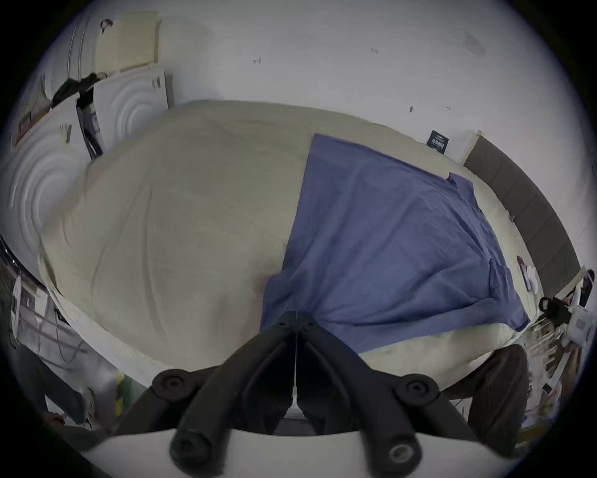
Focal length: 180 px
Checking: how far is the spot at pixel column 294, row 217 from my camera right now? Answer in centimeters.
24.2 cm
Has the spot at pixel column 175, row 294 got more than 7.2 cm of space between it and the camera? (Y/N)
Y
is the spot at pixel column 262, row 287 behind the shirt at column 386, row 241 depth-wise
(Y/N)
N
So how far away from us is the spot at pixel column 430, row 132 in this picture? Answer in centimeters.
83.9 cm
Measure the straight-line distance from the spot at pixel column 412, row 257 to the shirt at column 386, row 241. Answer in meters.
0.048 m
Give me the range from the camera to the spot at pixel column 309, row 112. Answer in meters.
0.690 m
